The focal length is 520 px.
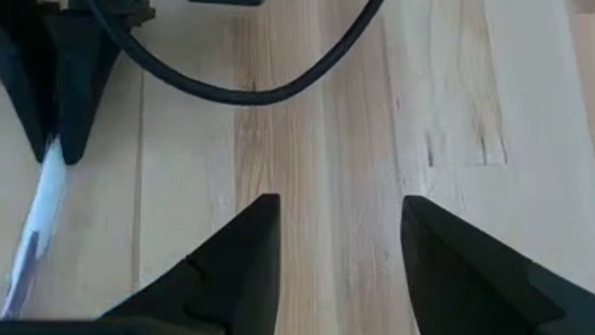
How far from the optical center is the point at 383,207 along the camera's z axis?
24.7 centimetres

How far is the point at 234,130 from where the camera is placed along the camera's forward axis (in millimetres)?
250

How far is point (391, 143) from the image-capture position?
0.827 feet

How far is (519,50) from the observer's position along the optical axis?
0.263m

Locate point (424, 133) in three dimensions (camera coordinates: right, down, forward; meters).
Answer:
(0.062, -0.017, 0.254)

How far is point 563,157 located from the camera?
254 millimetres

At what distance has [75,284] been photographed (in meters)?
0.236

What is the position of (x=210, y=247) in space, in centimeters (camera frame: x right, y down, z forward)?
(-1.3, 1.2, 7.9)

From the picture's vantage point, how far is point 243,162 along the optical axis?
24.8 cm

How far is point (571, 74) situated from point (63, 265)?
26.4 cm

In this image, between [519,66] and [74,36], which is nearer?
[74,36]

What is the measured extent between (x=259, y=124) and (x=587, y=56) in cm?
17.3

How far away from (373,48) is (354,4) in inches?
1.04

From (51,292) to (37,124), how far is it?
0.247ft

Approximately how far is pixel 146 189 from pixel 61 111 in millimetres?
52

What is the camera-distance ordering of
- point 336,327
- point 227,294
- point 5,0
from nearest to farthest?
point 227,294, point 5,0, point 336,327

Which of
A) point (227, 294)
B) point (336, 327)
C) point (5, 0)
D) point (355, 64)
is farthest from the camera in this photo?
point (355, 64)

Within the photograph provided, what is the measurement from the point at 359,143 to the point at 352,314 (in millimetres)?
79

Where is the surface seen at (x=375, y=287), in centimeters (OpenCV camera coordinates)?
(3.5, 5.4, 24.0)

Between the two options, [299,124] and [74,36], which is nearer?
[74,36]

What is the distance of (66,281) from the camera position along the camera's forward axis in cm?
23.6

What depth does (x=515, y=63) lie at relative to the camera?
26.1 cm

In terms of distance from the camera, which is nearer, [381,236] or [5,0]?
[5,0]
